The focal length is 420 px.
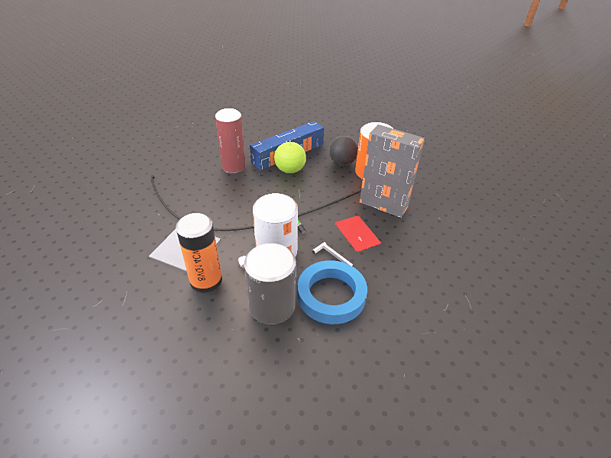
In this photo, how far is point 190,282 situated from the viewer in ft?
2.223

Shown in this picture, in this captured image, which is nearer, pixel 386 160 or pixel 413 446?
pixel 413 446

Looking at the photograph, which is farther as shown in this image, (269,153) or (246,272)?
(269,153)

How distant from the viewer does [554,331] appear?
0.648 m

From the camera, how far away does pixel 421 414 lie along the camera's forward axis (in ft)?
1.801

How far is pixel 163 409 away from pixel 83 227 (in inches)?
16.42

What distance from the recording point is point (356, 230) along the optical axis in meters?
0.804

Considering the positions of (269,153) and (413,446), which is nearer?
(413,446)

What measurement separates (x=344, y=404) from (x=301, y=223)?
14.33 inches

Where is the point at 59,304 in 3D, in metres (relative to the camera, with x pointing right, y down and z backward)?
(-0.390, 0.121, -0.663)

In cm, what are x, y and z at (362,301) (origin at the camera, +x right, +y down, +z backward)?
(8.9, 11.4, -65.2)

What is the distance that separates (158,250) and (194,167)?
26.6 cm

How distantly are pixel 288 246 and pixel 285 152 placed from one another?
272 millimetres

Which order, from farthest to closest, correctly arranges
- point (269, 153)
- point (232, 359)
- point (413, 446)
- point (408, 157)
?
point (269, 153) → point (408, 157) → point (232, 359) → point (413, 446)

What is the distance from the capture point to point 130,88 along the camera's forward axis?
1232 millimetres

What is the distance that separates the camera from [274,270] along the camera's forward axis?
0.581 meters

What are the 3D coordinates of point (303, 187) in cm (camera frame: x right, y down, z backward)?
(-0.4, -9.0, -90.3)

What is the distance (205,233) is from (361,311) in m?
0.274

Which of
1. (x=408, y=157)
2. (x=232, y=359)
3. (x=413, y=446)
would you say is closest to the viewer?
(x=413, y=446)

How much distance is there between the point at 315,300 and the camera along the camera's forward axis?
65.2 centimetres

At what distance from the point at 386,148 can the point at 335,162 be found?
0.203 metres

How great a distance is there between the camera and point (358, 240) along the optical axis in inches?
30.89

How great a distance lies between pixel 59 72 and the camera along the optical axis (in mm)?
1303
